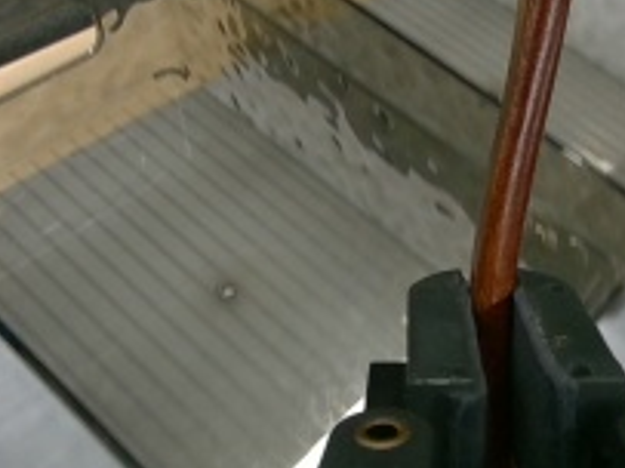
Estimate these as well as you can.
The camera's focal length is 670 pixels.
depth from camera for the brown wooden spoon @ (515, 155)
9.0 cm
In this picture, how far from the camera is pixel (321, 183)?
33.5 cm
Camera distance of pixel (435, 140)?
25.1 cm
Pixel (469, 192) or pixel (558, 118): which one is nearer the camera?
pixel (469, 192)
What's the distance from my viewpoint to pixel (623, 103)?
37.1 cm
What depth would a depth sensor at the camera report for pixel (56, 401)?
27.2 cm
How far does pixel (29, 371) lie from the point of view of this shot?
27.9 cm
